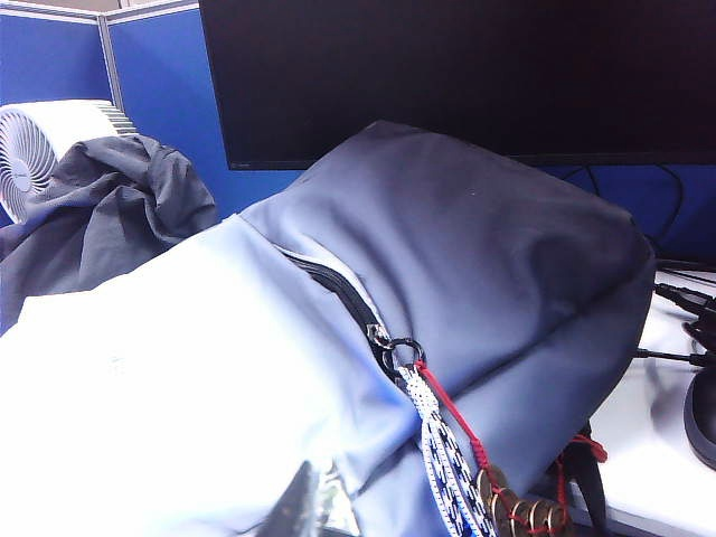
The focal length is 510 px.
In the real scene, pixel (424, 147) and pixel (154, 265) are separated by 9.5 in, point to point.
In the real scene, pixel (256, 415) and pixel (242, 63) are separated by 20.0 in, point to point.
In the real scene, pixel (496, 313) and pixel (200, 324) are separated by 7.7 in, point to point.
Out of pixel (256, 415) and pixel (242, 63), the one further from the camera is pixel (242, 63).
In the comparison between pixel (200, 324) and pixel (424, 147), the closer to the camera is pixel (200, 324).
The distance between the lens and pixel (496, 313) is 11.5 in.
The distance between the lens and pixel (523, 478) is 10.4 in.
